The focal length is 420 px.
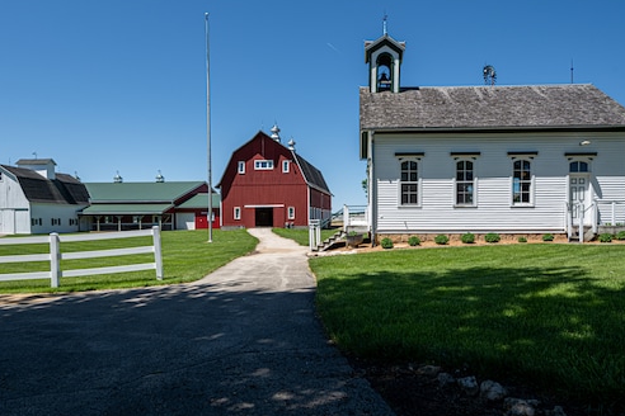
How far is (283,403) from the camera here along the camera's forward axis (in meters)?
3.28

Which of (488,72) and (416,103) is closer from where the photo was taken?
(416,103)

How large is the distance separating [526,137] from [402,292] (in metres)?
14.5

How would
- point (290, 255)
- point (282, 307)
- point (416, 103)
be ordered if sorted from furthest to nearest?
point (416, 103) > point (290, 255) > point (282, 307)

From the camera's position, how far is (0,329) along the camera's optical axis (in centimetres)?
559

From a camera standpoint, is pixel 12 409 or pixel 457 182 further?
pixel 457 182

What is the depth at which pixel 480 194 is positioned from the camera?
18.9m

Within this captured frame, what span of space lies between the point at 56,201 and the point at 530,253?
5008 cm

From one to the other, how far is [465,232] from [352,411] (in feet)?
55.8

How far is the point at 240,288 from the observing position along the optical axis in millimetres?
8778

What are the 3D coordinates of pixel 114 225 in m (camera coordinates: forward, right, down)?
(48.96, -23.74, 2.09)

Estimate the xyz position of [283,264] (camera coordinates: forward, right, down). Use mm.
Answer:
(13513, -946, 1848)

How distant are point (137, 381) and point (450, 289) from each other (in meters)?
5.56

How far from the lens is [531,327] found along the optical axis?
4848mm

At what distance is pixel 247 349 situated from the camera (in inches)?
183

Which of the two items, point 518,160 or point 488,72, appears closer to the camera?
point 518,160

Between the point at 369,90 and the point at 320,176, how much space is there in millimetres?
31472

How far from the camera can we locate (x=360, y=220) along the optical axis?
19198 mm

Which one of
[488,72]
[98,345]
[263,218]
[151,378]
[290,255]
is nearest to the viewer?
[151,378]

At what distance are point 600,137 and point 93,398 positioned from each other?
21307 mm

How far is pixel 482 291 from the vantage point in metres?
7.26

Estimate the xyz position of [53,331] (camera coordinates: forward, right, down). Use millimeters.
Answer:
(5465, -3556, 1703)

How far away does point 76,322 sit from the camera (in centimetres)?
593
